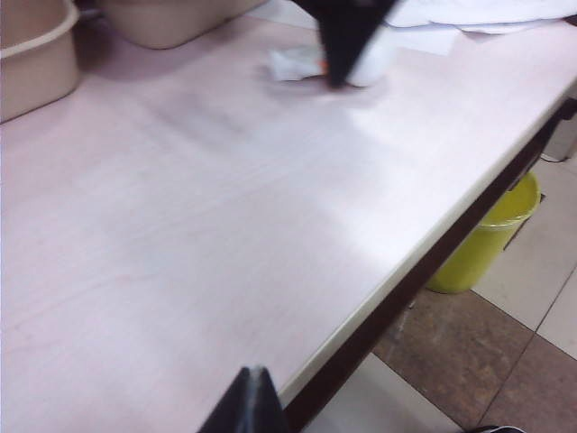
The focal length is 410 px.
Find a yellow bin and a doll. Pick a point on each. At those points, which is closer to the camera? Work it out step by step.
Yellow bin: pixel (486, 239), depth ≈ 80.2 cm
Doll: pixel (372, 66), depth ≈ 28.3 cm
Compare the depths: 28.3 < 80.2
Answer: doll
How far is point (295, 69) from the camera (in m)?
0.285
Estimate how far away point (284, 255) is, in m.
0.201
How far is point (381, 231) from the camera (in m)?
0.209
